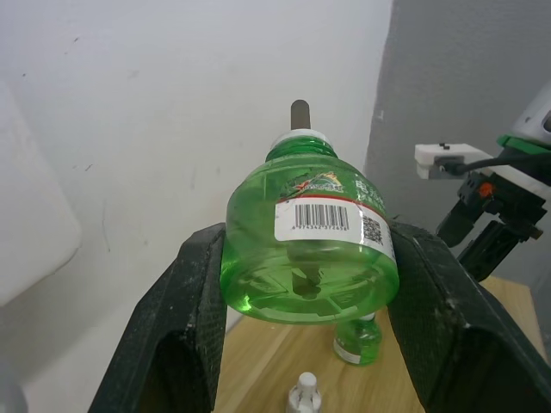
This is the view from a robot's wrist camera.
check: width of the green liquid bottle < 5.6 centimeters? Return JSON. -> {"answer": true}
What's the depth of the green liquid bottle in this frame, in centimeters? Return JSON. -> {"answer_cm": 7.0}
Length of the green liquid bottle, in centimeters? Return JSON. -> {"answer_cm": 6.2}
